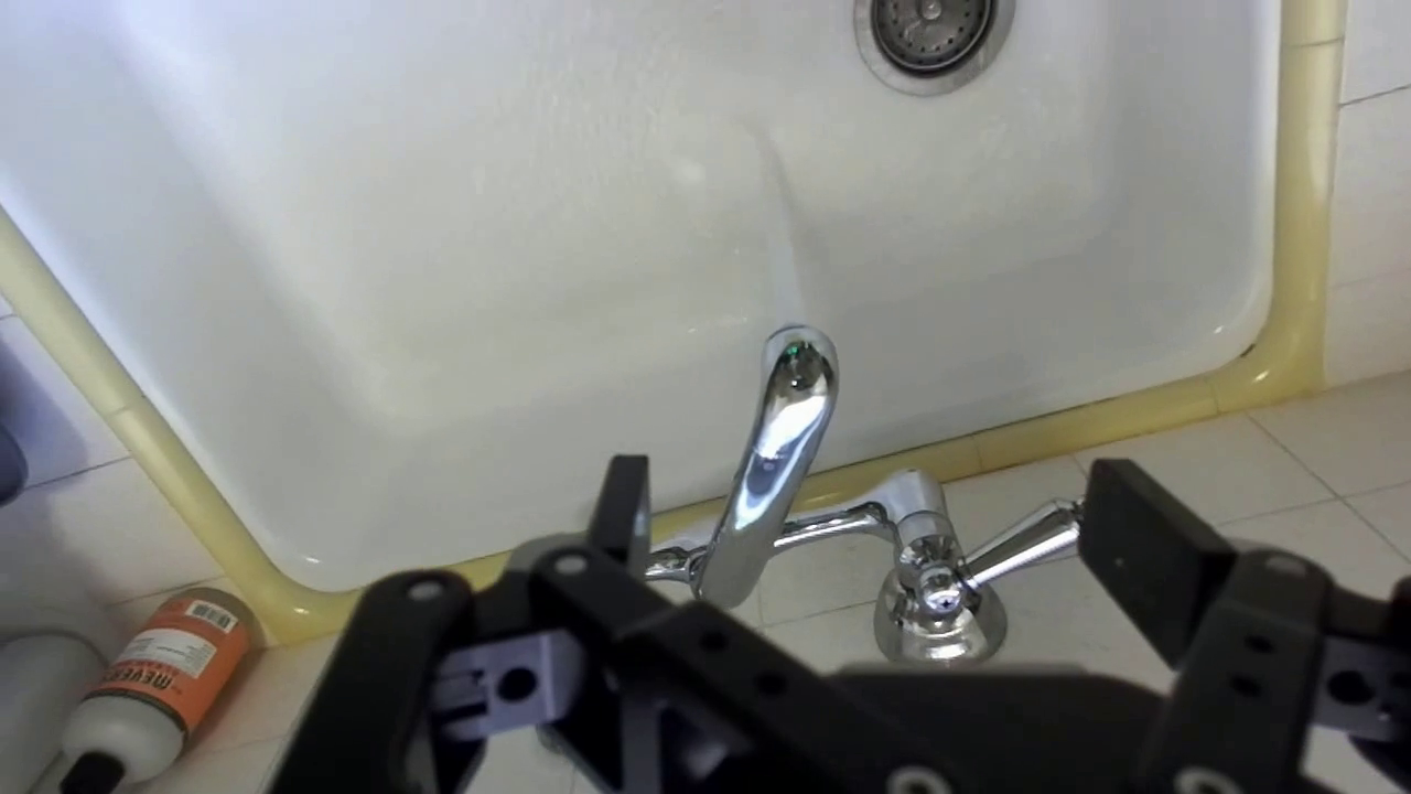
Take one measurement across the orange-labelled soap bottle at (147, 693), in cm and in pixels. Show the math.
Real span ≈ 7.1 cm
Endpoints: (109, 665), (195, 730)
Span in pixels = √((195 − 109)² + (730 − 665)²) = 108 px
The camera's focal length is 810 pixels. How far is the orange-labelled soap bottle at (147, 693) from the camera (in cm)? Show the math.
Depth = focal length × real span / span in pixels = 810 × 7.1 / 108 = 53.2 cm
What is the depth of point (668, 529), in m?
0.599
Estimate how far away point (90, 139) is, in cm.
54.7
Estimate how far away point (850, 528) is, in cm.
40.8
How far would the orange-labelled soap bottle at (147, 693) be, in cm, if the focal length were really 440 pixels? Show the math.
Depth = focal length × real span / span in pixels = 440 × 7.1 / 108 = 28.9 cm
